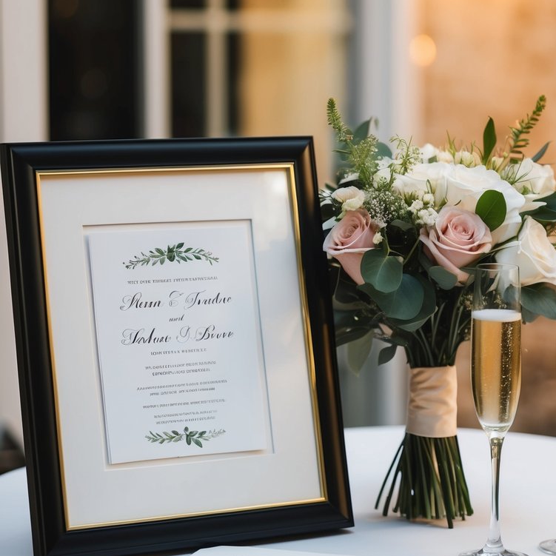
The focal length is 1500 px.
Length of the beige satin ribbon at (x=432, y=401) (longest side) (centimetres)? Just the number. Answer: 5.5
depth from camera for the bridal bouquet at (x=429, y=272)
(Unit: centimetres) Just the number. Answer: 110.8
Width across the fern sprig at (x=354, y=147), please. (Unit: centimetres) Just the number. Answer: 3.0
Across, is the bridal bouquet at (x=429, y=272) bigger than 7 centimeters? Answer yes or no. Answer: Yes
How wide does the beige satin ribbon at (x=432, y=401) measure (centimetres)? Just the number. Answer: 3.7
